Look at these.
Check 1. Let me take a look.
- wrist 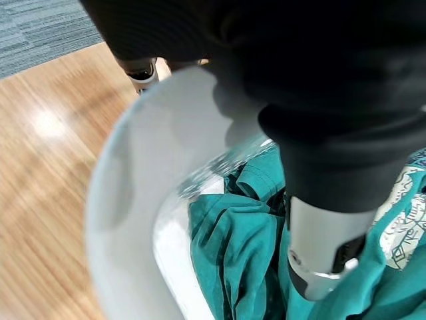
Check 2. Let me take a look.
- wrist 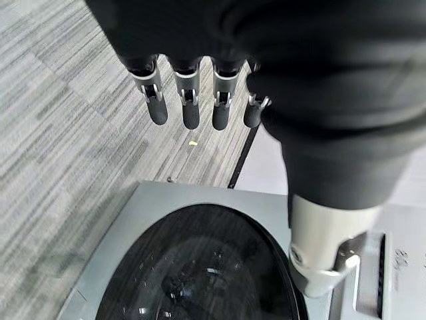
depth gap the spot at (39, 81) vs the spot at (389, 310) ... 262 mm
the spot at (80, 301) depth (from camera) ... 543 mm
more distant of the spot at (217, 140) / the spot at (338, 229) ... the spot at (217, 140)
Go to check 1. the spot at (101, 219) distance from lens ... 63 mm
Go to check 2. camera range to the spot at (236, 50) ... 67 mm
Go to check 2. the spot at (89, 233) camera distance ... 644 mm
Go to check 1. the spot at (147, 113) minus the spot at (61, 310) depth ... -69 mm
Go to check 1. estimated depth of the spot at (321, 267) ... 72 mm
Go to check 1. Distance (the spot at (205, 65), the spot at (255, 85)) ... 16 mm
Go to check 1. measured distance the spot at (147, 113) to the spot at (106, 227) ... 38 mm
